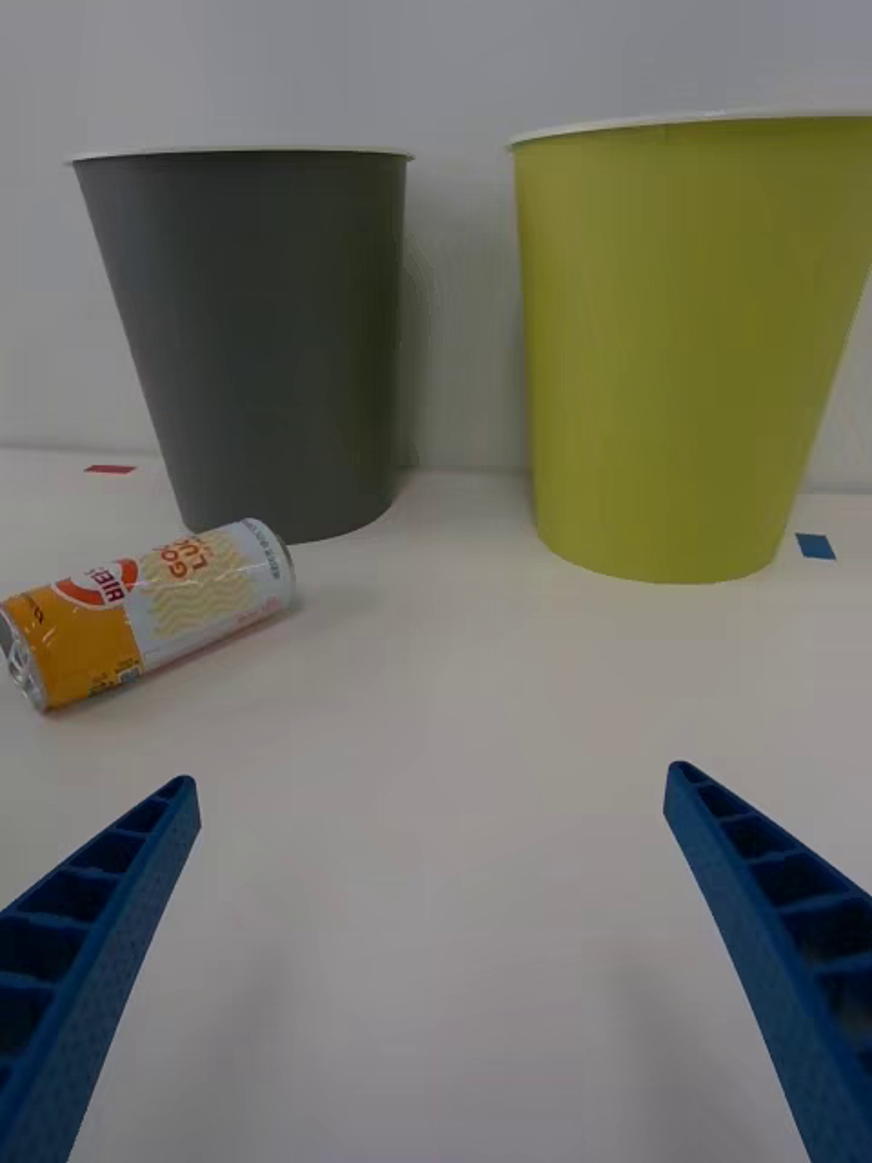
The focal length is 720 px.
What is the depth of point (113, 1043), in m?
0.190
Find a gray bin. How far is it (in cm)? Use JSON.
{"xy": [251, 340], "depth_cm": 40.5}
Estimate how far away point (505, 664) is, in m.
0.346
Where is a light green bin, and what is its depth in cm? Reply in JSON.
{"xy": [687, 342], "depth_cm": 34.3}
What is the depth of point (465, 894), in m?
0.230
